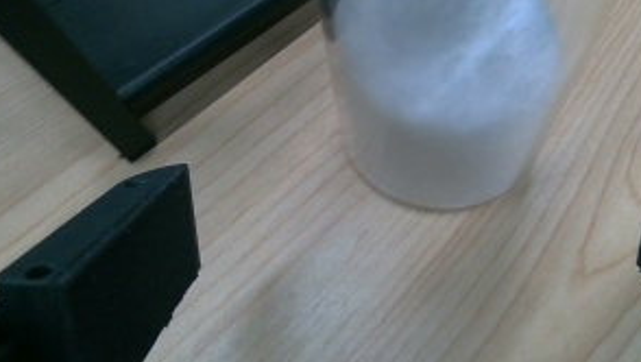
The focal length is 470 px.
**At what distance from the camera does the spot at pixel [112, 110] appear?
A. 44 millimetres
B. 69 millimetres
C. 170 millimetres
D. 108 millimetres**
C

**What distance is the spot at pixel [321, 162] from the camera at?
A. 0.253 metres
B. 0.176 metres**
B

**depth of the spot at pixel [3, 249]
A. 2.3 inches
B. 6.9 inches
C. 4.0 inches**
B

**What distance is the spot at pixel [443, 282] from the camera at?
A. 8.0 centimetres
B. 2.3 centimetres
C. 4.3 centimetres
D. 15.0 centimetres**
D

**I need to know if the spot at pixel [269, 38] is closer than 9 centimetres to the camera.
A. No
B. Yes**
A

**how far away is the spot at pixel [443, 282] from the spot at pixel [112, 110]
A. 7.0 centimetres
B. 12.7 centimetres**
B

